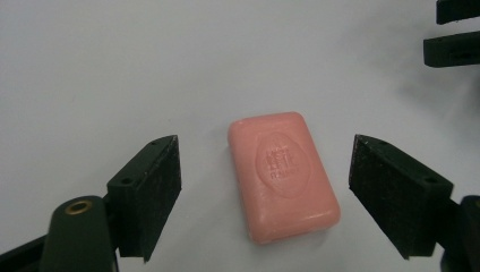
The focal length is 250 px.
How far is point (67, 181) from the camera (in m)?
0.16
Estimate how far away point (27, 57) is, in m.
0.22
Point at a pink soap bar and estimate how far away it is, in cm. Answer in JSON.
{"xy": [290, 204], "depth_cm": 13.4}
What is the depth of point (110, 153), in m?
0.17
